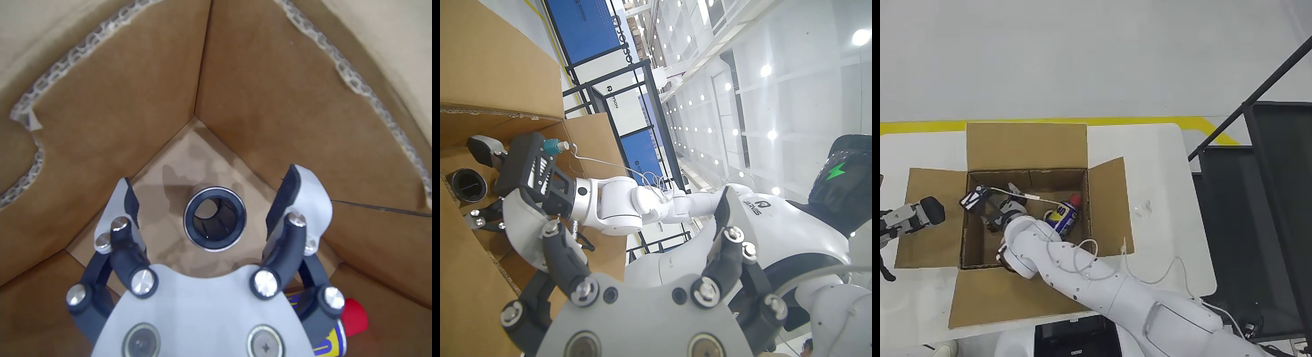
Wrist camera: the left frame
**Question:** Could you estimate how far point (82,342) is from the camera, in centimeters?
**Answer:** 11.5 centimeters

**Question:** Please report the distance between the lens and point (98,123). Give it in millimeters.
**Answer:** 75 millimeters

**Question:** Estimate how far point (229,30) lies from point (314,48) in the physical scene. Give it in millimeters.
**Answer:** 41 millimeters

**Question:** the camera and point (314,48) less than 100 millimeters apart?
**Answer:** yes

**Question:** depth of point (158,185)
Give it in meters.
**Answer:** 0.190 meters

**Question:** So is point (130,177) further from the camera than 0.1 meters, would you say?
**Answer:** yes

